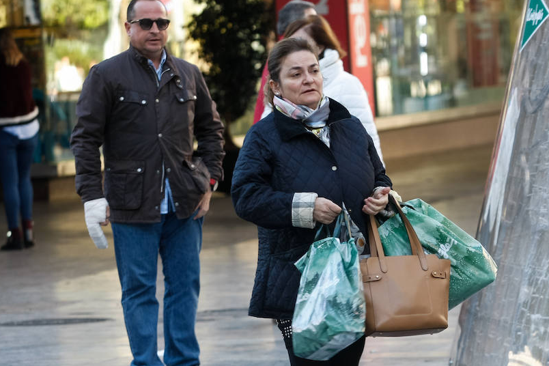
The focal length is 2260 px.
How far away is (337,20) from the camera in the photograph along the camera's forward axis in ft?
65.0

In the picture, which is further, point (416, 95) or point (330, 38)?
point (416, 95)

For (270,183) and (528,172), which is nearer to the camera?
(270,183)

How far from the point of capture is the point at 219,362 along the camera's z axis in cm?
1229

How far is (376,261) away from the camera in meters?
7.42

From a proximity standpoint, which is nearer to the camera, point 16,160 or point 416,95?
point 16,160

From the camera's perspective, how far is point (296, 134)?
7.89m

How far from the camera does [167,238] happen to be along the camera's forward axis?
10.9 m

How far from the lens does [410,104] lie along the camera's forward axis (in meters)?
38.8

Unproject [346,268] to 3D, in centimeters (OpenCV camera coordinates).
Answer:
(23, 28, 733)

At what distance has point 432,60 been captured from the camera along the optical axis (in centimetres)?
4004

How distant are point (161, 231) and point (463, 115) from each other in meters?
31.3

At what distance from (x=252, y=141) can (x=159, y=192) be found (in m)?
2.56

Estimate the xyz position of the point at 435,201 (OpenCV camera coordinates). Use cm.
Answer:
(183, 21, 2572)

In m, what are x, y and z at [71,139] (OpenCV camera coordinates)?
(-0.94, -0.20, 10.42)

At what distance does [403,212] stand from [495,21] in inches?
1435

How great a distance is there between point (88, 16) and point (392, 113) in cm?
899

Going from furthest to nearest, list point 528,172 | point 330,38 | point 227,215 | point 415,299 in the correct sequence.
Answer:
point 227,215, point 330,38, point 528,172, point 415,299

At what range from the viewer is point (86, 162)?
34.2ft

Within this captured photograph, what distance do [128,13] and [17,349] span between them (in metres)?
3.10

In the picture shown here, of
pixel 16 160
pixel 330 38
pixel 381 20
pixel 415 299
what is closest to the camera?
pixel 415 299

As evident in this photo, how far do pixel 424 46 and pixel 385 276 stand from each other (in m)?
32.5

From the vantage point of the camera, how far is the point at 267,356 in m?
12.5
